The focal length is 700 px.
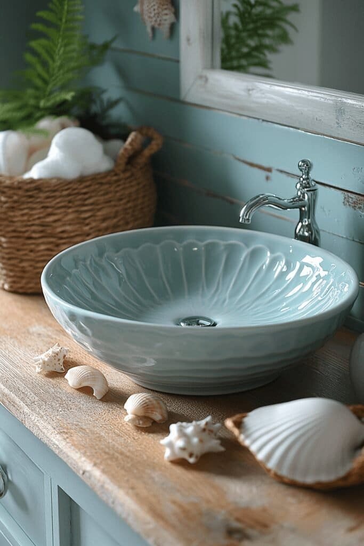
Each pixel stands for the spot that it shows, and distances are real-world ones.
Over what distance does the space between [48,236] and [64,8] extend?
456 millimetres

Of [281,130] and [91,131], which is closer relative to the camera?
[281,130]

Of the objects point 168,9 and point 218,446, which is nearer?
point 218,446

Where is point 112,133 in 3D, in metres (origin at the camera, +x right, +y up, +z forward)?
(-0.14, 0.28, 1.40)

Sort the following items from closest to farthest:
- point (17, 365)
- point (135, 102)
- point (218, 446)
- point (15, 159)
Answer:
1. point (218, 446)
2. point (17, 365)
3. point (15, 159)
4. point (135, 102)

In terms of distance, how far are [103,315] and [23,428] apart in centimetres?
23

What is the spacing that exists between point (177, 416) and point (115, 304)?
23 cm

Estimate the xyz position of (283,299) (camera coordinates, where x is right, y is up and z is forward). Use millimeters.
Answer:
(144, -38, 992)

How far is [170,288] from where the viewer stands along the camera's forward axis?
1.07 m

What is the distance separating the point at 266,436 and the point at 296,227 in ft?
1.49

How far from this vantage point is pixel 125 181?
1.24 metres

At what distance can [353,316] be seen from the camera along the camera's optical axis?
1080mm

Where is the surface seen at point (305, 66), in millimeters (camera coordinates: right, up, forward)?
(187, 312, 1052)

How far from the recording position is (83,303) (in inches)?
37.5

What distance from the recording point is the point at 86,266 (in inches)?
40.1

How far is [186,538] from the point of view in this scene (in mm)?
617

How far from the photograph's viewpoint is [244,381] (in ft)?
2.77

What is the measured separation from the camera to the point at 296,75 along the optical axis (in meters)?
1.07

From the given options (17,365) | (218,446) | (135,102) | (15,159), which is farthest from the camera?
(135,102)

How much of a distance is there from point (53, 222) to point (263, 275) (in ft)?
1.24

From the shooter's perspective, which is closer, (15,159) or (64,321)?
(64,321)

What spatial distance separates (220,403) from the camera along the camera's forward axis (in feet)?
2.83

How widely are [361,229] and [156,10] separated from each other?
0.59m
